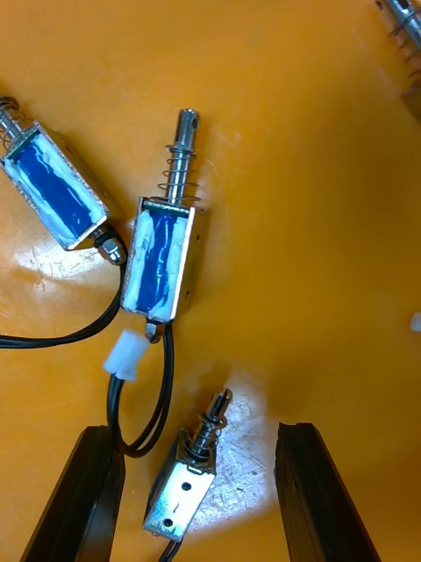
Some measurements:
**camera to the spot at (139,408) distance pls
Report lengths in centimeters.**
11.5 cm.

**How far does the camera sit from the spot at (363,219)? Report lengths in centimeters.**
9.8 cm.

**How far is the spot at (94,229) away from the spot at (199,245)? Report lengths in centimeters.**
2.8 cm.

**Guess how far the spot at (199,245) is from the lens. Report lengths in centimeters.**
9.4 cm.

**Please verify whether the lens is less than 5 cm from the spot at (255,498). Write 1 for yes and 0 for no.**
0

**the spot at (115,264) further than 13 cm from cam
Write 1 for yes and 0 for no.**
0

